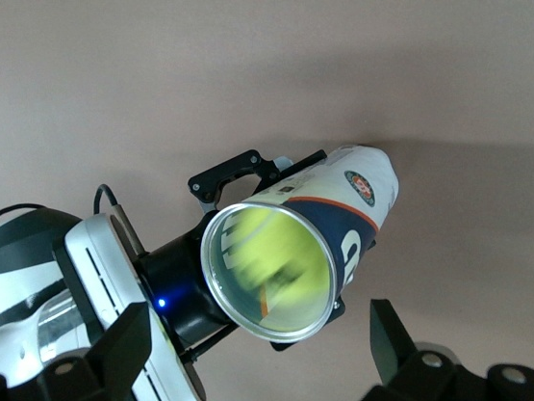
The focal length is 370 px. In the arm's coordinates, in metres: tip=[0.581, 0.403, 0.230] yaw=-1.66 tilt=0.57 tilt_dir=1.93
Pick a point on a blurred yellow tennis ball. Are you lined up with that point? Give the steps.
Blurred yellow tennis ball: at (264, 265)
Spot straight below the gripper: (309, 252)
Offset right in the picture ≈ -0.025 m
Offset up in the picture ≈ -0.011 m
Picture right, in the arm's axes = (cos(yaw), sin(yaw)) = (cos(-1.66), sin(-1.66)) = (-0.089, -0.996)
Picture up, in the arm's axes = (-sin(yaw), cos(yaw)) = (0.996, -0.089)
Move = offset right × picture right + offset up × picture up = -0.025 × (-0.089, -0.996) + (-0.011) × (0.996, -0.089) = (-0.009, 0.026) m
Goal = tip + move = (0.581, 0.403) + (-0.009, 0.026) = (0.572, 0.429) m
Length of the move = √((-0.009)² + 0.026²) = 0.028 m
Lined up (within 0.02 m)? 0.028 ≥ 0.02, so no
